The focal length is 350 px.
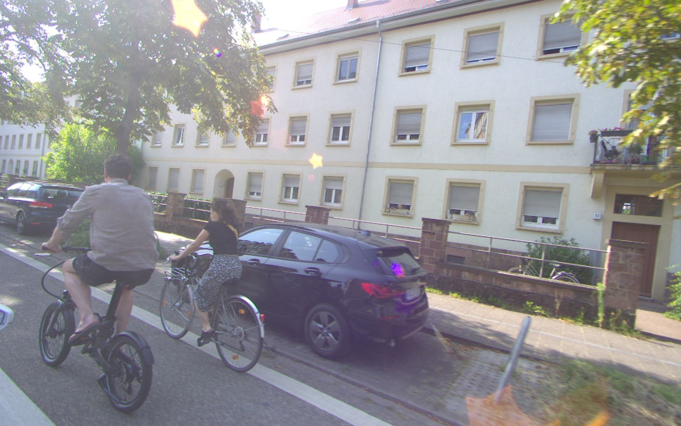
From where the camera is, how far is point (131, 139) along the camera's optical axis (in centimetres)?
907

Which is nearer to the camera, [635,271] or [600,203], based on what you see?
[635,271]

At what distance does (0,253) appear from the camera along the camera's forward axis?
25.4 ft

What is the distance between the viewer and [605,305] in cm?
653

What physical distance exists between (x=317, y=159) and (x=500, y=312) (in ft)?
41.4

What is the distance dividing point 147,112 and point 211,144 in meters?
12.9

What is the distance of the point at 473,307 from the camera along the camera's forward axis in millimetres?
7241

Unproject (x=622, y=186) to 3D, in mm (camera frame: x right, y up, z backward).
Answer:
(9027, 1121, -11271)

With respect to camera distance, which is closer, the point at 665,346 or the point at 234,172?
the point at 665,346

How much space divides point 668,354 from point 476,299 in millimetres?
3057

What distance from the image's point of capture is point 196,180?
914 inches

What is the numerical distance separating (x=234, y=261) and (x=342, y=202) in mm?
13538

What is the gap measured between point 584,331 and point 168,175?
2549cm

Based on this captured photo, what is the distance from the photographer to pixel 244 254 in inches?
139

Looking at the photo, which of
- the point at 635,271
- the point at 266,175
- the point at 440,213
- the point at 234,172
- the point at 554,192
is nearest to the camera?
the point at 635,271

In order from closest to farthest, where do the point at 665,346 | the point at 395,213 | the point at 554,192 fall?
the point at 665,346
the point at 554,192
the point at 395,213

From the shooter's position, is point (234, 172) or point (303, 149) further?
point (234, 172)

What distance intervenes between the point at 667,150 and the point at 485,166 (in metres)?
10.5

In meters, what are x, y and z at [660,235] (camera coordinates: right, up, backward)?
(9.75, -0.39, -10.70)

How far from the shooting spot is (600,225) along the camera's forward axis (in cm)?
1151

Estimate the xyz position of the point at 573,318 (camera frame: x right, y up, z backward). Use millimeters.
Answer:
(4419, -1767, -6683)

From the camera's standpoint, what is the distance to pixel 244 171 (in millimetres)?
20616

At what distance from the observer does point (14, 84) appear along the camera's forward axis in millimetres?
15628
